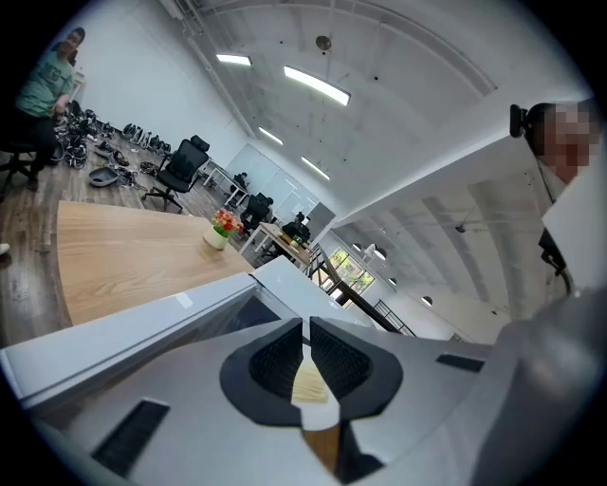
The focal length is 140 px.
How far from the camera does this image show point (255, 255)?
294.9 cm

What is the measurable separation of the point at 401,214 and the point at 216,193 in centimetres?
590.6

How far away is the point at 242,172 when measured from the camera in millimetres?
4983

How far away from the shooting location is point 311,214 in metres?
5.40

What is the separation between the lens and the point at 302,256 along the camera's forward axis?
7.331ft

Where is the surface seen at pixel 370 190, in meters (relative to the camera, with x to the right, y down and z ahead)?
(2.126, -1.800, 4.298)

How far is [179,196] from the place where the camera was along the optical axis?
2236mm

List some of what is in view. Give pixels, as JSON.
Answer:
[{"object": "door panel", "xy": [142, 323]}]

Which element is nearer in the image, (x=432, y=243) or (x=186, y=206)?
(x=186, y=206)

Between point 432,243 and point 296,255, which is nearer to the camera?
point 296,255

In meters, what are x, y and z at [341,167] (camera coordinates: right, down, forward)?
(1.246, -2.659, 4.475)

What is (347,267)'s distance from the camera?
6.00 meters

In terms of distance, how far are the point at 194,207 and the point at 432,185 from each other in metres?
3.63

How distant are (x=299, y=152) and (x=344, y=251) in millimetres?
4385

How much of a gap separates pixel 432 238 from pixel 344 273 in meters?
3.60

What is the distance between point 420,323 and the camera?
4545mm

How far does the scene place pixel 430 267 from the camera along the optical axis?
4299mm

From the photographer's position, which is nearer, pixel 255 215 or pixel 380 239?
pixel 255 215
